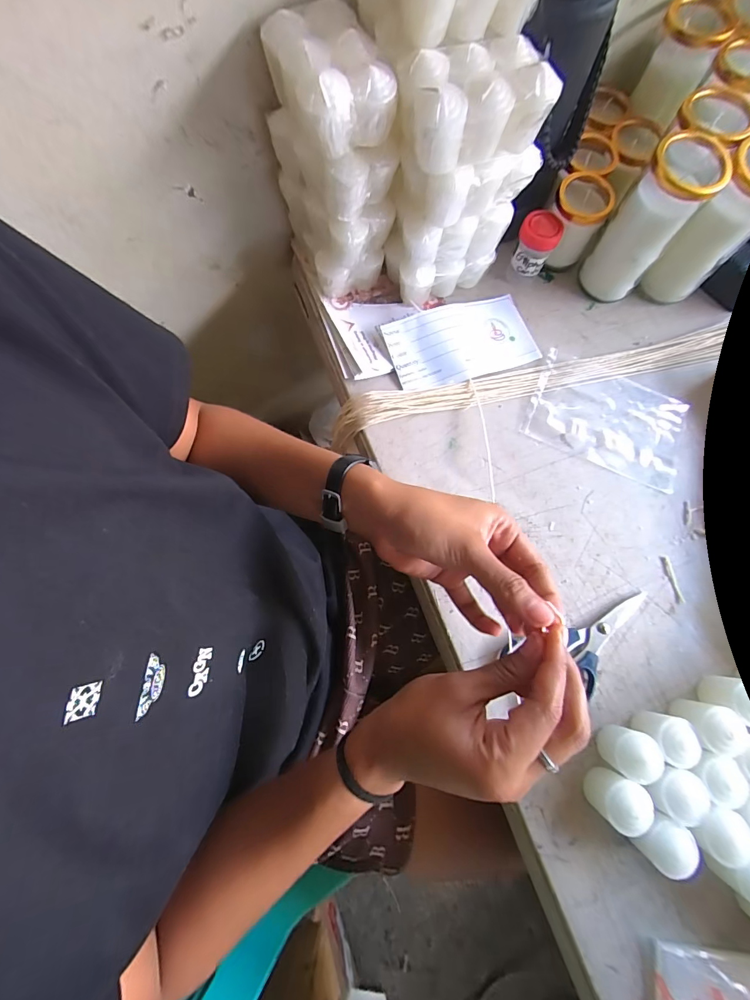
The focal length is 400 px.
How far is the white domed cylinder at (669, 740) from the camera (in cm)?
35.6
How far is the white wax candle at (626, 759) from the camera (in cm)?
34.9
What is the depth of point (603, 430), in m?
0.451
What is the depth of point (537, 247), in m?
0.443
